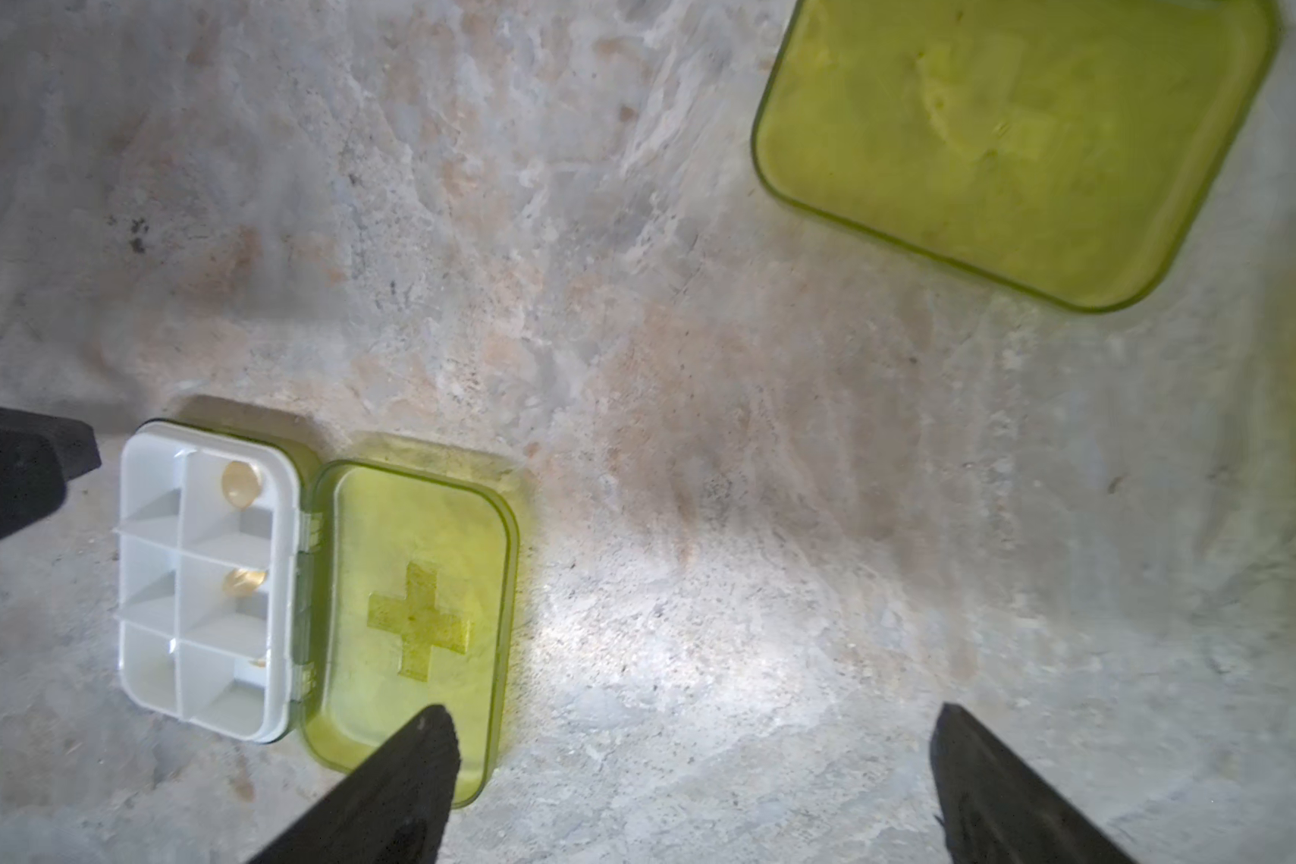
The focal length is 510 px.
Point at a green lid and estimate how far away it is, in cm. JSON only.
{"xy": [1002, 110], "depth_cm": 12.6}
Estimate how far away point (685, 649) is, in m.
0.156
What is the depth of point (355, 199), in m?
0.163
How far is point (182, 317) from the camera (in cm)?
18.0
